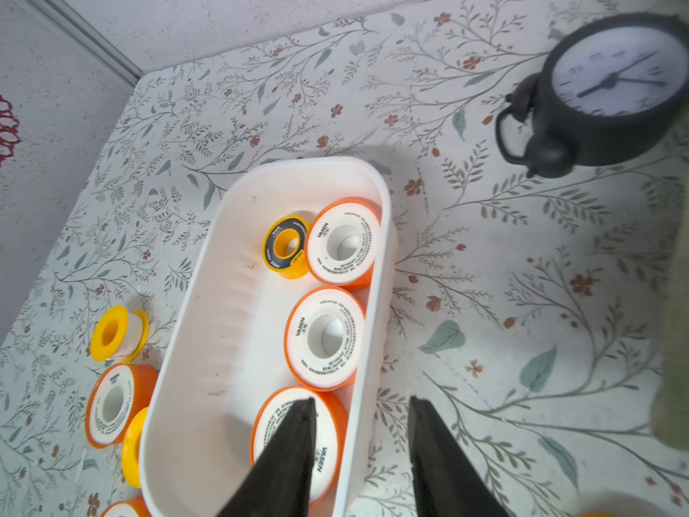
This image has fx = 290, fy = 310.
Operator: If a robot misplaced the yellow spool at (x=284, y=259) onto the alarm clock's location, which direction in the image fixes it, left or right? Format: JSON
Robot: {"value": "left"}
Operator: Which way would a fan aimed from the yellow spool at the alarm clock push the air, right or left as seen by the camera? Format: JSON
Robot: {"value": "right"}
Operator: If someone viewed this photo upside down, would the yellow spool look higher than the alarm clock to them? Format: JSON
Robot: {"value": "yes"}
